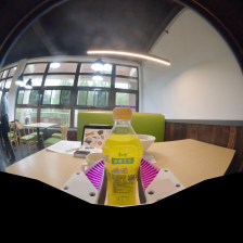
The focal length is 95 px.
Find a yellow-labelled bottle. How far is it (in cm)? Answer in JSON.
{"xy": [122, 155], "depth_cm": 10.8}
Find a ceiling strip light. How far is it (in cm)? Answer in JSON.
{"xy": [129, 54], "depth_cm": 103.9}
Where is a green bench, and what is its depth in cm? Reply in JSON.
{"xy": [146, 120], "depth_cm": 136.9}
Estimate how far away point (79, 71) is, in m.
2.77
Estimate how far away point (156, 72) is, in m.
2.03
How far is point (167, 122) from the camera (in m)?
1.37
